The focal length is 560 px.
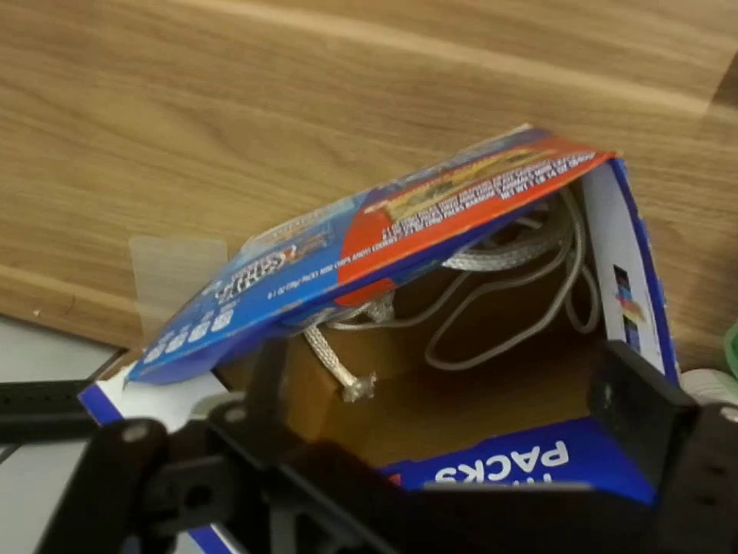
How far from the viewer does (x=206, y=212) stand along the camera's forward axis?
19.15 inches

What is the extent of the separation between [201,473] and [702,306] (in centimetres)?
45.8

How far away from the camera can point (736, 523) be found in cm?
8.3

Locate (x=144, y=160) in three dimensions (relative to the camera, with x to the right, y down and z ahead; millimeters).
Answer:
(-194, -101, 477)

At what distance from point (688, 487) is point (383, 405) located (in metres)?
0.400

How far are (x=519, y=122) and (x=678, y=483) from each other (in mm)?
373

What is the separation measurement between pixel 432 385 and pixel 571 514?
0.396 metres

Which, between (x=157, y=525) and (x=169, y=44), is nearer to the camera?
(x=157, y=525)

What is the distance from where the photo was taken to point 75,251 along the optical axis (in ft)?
1.700

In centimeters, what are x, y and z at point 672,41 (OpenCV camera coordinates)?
(20.5, -16.0, 39.7)

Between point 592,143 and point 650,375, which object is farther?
point 592,143

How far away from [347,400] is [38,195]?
340mm

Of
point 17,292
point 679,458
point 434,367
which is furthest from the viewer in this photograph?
point 17,292

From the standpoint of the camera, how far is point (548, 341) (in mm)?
477

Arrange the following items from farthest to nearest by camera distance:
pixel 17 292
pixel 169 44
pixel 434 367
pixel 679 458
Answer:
pixel 17 292, pixel 434 367, pixel 169 44, pixel 679 458

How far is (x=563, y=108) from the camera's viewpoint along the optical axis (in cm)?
42.1

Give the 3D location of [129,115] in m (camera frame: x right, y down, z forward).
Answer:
(-0.202, -0.137, 0.464)

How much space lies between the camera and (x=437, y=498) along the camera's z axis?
0.313 feet

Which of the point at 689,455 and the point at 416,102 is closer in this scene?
the point at 689,455

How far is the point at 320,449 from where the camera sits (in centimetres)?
9.6

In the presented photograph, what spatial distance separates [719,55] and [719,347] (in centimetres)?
22.3

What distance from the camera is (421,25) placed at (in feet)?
1.353

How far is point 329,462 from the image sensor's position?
93 millimetres
